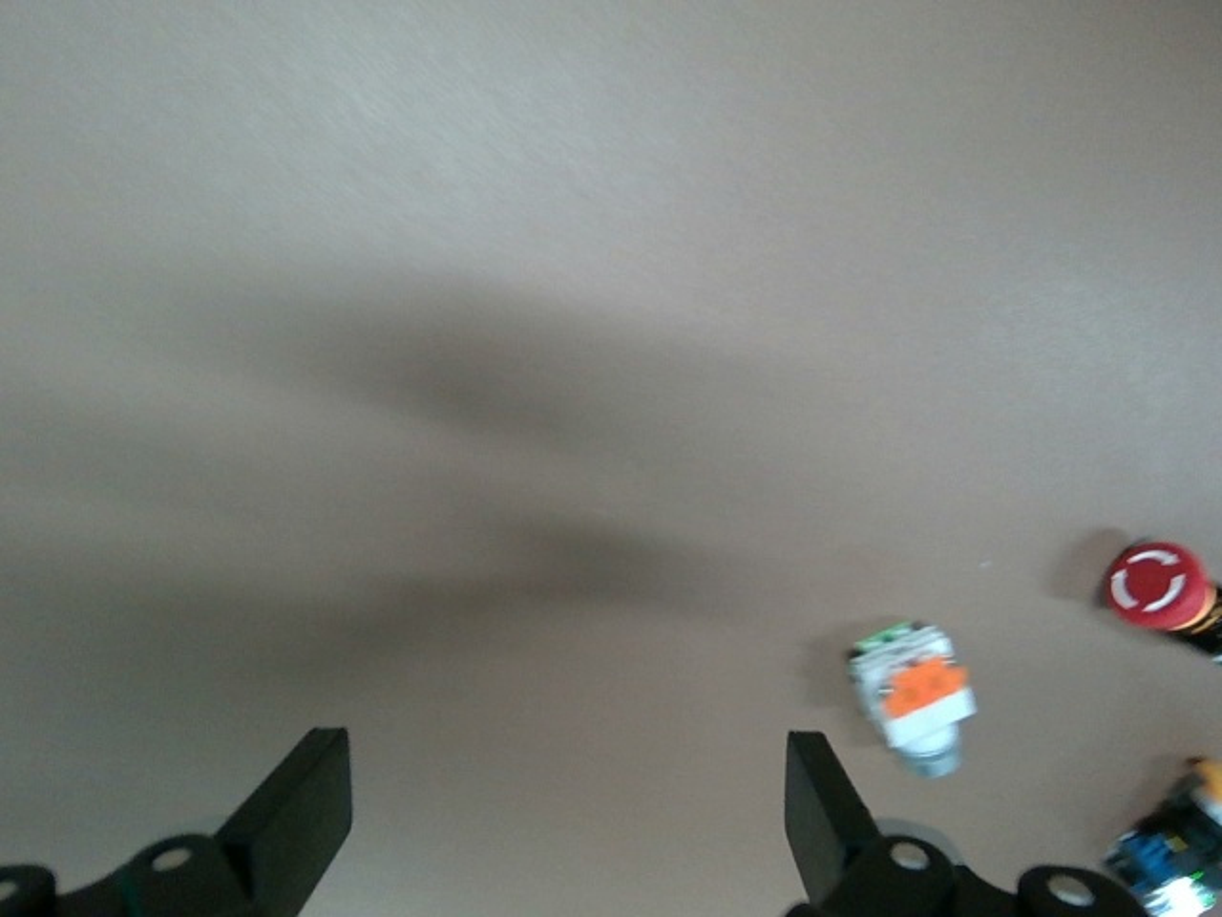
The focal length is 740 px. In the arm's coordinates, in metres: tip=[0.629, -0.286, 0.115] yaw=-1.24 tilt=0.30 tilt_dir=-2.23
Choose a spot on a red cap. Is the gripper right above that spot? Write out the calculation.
Red cap: pixel (1152, 585)
Where the gripper would land: (533, 528)
Error right in the picture ≈ 0.257 m
Error up in the picture ≈ -0.041 m
Picture right, in the arm's axes = (cos(yaw), sin(yaw)) = (cos(-1.24), sin(-1.24)) = (0.325, -0.946)
Picture up, in the arm's axes = (-sin(yaw), cos(yaw)) = (0.946, 0.325)
Move = error right · picture right + error up · picture up = 0.257 · (0.325, -0.946) + (-0.041) · (0.946, 0.325) = (0.045, -0.256) m
Target = tip + move = (0.629, -0.286) + (0.045, -0.256) = (0.674, -0.542) m
Distance to move = √(0.045² + (-0.256)²) = 0.260 m
Lined up (within 0.02 m)? 0.260 ≥ 0.02, so no
